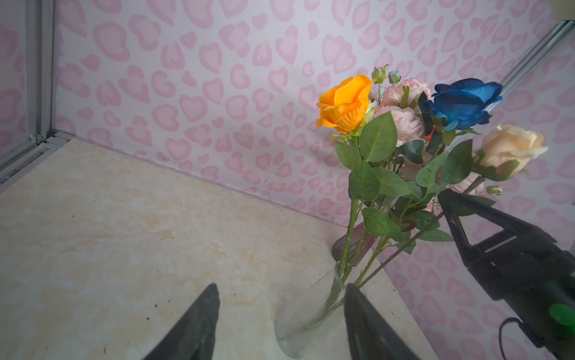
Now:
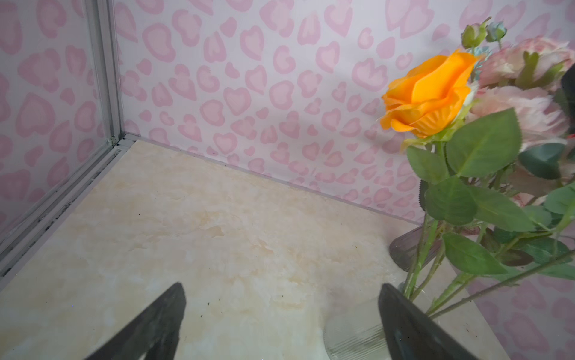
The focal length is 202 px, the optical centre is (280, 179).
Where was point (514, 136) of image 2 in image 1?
[393, 131]
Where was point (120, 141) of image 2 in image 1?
[49, 139]
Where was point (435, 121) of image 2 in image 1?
[350, 120]
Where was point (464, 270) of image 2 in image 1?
[376, 234]
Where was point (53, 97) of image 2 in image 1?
out of view
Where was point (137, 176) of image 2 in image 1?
[71, 176]
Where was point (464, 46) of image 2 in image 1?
[374, 81]
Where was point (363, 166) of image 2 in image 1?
[309, 177]
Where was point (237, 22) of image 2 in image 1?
[197, 37]
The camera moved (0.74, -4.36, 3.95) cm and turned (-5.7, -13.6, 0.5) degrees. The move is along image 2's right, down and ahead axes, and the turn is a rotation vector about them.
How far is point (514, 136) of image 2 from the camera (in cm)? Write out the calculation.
In image 1: (393, 131)
Lens distortion: small
With the camera's turn undone = (393, 131) rotated by (5.7, 13.6, -0.5) degrees = (472, 96)
Disparity in x = 472 − 514 = -42 px
Pixels from centre = 472 − 280 = 192 px
Depth = (focal length × move right − pixels from centre × move ahead) ÷ disparity = (202 × 0.74 − 192 × 3.95) ÷ (-42) = (149.48 − 758.4) ÷ (-42) = -608.92 ÷ (-42) = 14.5 cm
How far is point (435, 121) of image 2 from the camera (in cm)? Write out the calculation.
In image 1: (350, 120)
Lens distortion: small
With the camera's turn undone = (350, 120) rotated by (5.7, 13.6, -0.5) degrees = (413, 87)
Disparity in y = 87 − 121 = -34 px
Pixels from centre = 87 − 179 = -92 px
Depth = (focal length × move down − pixels from centre × move ahead) ÷ disparity = (202 × (-4.36) − (-92) × 3.95) ÷ (-34) = (-880.72 − (-363.4)) ÷ (-34) = -517.32 ÷ (-34) = 15.2 cm
